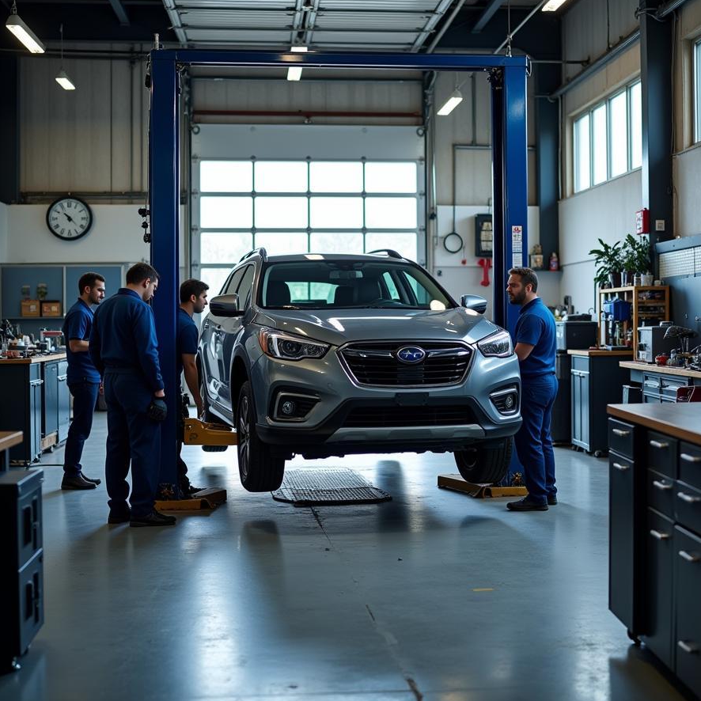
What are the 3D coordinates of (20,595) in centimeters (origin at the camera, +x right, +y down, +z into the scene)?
(-124, 93, 352)

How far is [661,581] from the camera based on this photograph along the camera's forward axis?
11.1 feet

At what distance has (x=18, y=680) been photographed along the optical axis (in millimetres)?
3409

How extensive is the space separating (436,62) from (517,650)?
15.5 ft

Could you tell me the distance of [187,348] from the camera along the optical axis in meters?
6.93

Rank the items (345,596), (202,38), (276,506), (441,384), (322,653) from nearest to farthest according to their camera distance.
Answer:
(322,653) < (345,596) < (441,384) < (276,506) < (202,38)

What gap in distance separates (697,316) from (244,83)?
10284 mm

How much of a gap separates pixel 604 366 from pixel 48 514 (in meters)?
5.90

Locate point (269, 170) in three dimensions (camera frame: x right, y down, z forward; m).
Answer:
(-1.51, -3.35, 17.29)

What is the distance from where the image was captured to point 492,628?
3940mm

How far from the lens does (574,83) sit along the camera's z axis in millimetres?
16064

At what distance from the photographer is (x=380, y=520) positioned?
6.33 metres

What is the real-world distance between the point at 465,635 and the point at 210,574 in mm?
1609

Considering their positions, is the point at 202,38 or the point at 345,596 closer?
the point at 345,596

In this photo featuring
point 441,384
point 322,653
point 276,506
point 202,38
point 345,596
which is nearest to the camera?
point 322,653

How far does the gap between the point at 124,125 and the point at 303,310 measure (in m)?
12.2

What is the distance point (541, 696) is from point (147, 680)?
141cm

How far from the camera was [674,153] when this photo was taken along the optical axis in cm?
1148

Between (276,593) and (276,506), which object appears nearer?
(276,593)

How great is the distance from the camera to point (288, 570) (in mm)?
4963

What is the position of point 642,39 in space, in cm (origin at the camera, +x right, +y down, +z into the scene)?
(371, -395, 1172)

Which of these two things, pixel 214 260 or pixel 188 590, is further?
pixel 214 260

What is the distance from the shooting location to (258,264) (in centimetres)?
693
